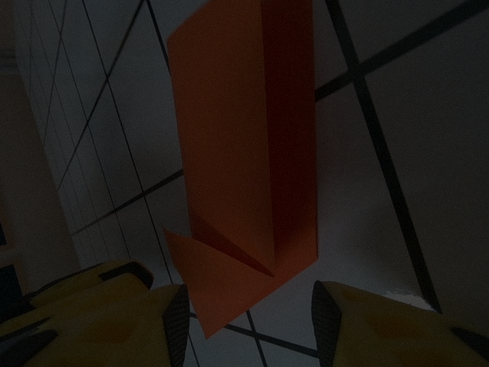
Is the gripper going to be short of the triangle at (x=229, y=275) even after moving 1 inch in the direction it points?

Yep

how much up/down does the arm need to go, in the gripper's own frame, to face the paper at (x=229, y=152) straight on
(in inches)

1.2 inches up

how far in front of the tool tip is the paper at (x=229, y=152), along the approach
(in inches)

2.0 inches

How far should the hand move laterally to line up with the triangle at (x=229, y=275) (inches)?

0.3 inches left

